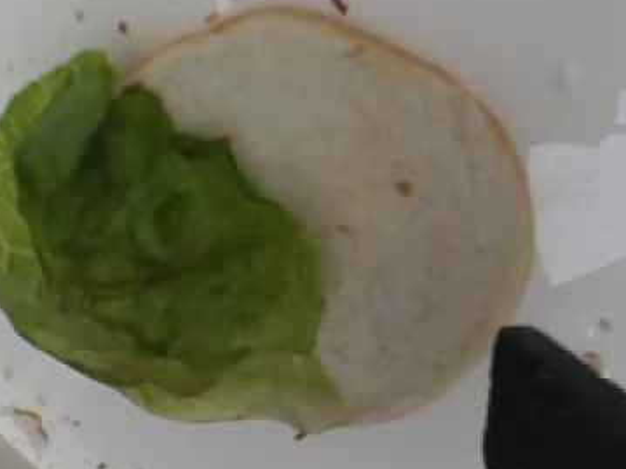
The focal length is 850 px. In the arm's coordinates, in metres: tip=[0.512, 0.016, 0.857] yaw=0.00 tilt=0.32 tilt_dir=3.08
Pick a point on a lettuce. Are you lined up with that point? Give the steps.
Lettuce: pixel (129, 251)
Going straight down, the gripper lands at: (299, 228)
Gap right in the image ≈ -0.029 m
Gap up in the image ≈ 0.000 m
Image right, in the arm's axes = (cos(yaw), sin(yaw)) = (cos(0.00), sin(0.00)) = (1.000, 0.000)
Image up, in the arm's axes = (-sin(yaw), cos(yaw)) = (0.000, 1.000)
Move = gap right × image right + gap up × image up = -0.029 × (1.000, 0.000) + 0.000 × (0.000, 1.000) = (-0.029, 0.000) m
Goal = tip + move = (0.512, 0.016) + (-0.029, 0.000) = (0.483, 0.016) m
Distance to move = √((-0.029)² + 0.000²) = 0.029 m
Lined up (within 0.02 m)? 0.029 ≥ 0.02, so no
